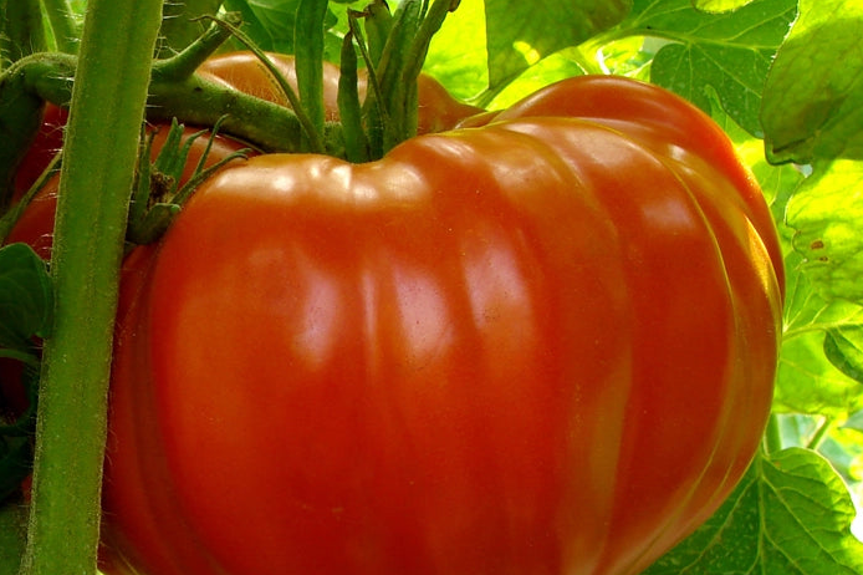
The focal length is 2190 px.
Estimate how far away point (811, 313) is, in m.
0.519
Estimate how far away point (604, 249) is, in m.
0.381
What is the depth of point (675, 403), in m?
0.382
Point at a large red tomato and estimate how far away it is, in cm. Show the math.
Location: (440, 381)
Endpoints: (102, 535), (769, 227)
Size in the image = √((769 - 102)² + (535 - 227)²) = 735 px
Actual size ≈ 12.7 cm
Depth = focal length · actual size / size in the image = 2190 · 12.7 / 735 = 37.8 cm
